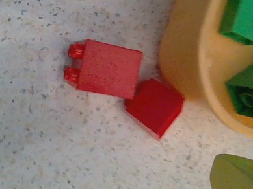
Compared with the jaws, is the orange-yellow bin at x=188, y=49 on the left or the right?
Right
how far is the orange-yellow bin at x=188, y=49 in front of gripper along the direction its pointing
7.4 centimeters
